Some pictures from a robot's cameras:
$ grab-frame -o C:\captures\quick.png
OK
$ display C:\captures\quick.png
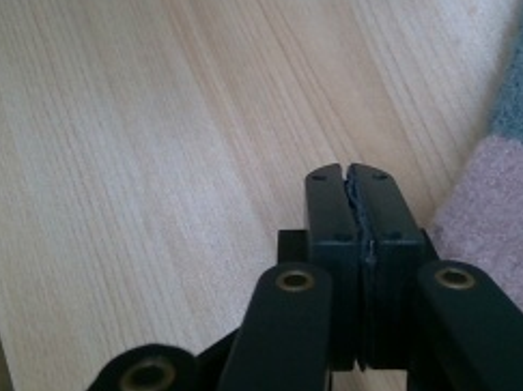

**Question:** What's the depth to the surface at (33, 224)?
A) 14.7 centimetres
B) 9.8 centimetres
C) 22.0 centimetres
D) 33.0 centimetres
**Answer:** A

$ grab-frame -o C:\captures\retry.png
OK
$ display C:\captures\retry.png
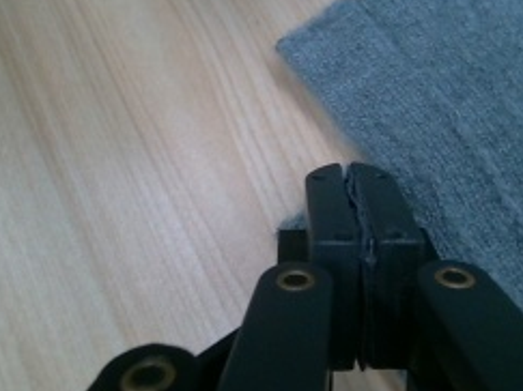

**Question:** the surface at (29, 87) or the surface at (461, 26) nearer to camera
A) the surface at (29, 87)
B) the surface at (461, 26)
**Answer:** B

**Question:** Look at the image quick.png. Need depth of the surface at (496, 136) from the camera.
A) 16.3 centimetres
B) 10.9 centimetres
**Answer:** B

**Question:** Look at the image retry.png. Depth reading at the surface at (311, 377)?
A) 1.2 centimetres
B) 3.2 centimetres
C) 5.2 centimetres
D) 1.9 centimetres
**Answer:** C

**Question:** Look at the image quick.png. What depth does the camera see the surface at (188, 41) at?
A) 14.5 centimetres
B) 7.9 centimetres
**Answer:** A

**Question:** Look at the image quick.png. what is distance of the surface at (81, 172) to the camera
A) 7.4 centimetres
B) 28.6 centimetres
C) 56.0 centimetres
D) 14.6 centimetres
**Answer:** D

